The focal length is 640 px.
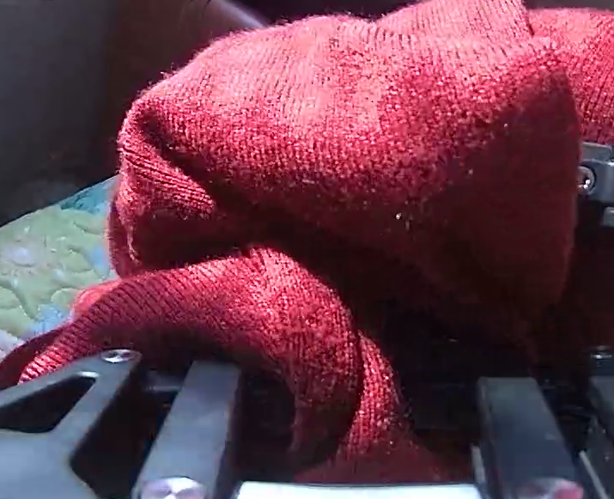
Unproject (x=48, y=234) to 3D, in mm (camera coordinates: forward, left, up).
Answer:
(458, 195, 7)

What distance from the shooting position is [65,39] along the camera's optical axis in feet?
2.55

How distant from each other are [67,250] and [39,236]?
0.03 metres

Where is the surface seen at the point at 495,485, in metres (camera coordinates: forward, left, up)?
(0.066, -0.020, -0.027)

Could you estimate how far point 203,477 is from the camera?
0.228 feet

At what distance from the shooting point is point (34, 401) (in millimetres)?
84

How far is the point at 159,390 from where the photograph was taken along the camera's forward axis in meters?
0.10

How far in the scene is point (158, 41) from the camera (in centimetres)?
73.3

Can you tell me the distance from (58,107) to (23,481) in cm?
87.7

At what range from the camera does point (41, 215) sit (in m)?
0.48

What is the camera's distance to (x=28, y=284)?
16.30 inches

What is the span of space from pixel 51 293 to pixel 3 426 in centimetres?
36.4

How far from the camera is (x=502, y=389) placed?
8.7 cm

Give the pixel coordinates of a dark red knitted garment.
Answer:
[350,179]
